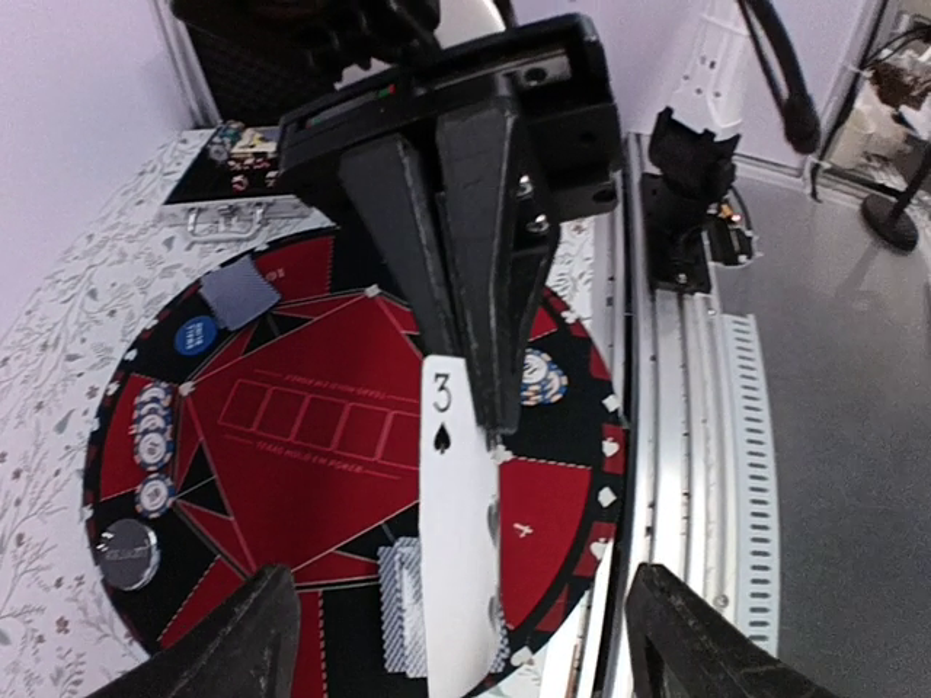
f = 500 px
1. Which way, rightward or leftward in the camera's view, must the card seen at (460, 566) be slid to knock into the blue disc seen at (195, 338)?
leftward
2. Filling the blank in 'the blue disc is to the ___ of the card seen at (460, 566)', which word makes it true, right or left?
left
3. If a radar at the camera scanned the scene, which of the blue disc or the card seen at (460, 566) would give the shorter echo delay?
the card
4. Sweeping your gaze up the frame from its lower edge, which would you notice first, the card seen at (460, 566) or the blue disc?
the card
